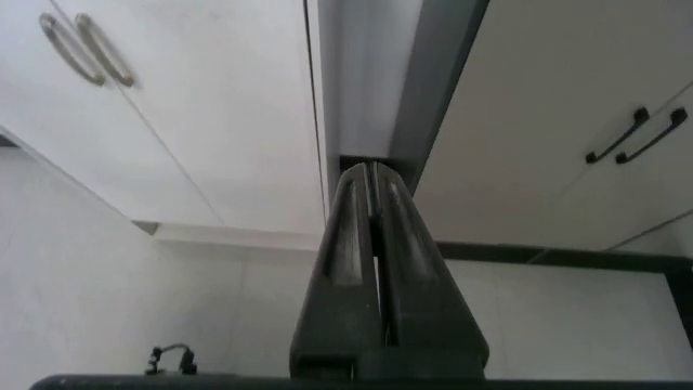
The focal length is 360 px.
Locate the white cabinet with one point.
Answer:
(195,108)

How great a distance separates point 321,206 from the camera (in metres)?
0.837
